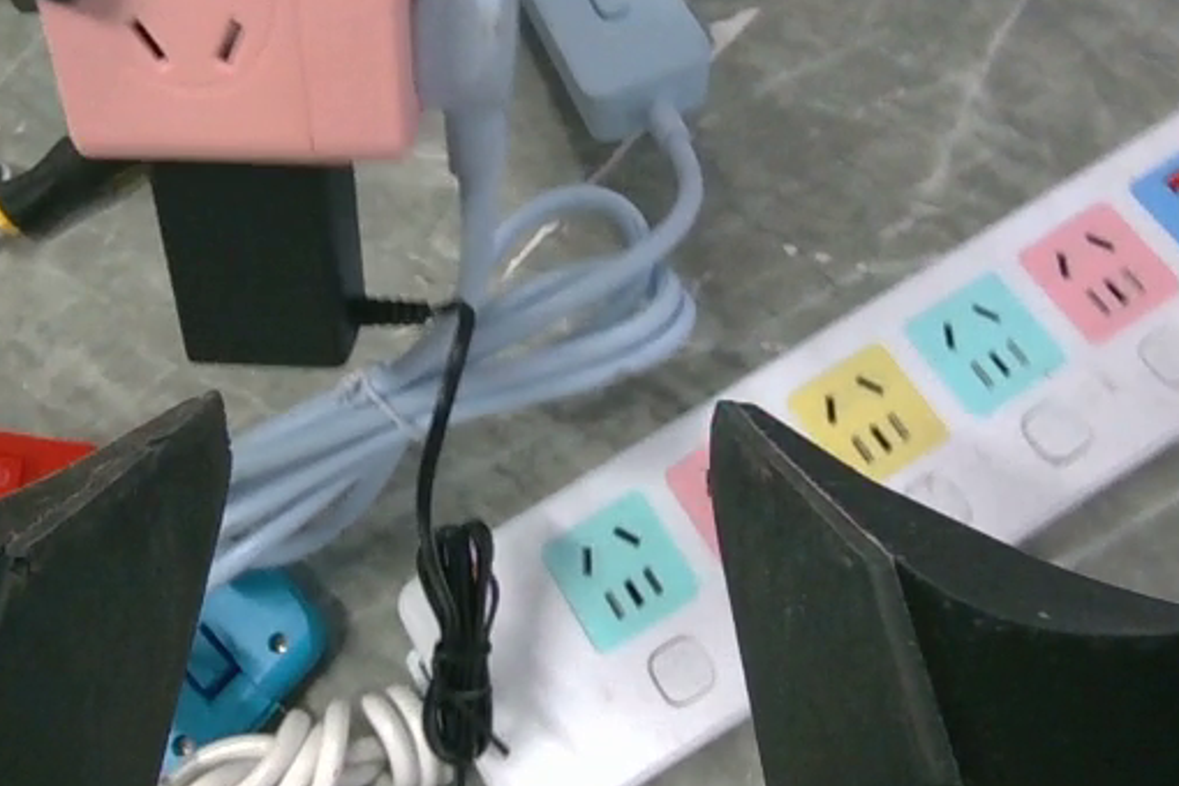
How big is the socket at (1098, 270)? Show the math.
Actual size ≈ 3.4 cm
Edges: (1061, 227), (1140, 318)
Size in pixels = √((1140 - 1061)² + (318 - 227)²) = 121 px
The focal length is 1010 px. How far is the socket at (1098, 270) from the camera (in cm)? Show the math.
Depth = focal length · actual size / size in pixels = 1010 · 3.4 / 121 = 28.4 cm
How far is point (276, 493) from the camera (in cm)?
28.4
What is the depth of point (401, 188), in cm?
37.0
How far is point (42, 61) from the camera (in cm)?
41.2
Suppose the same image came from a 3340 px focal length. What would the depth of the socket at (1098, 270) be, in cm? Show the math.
Depth = focal length · actual size / size in pixels = 3340 · 3.4 / 121 = 93.9 cm
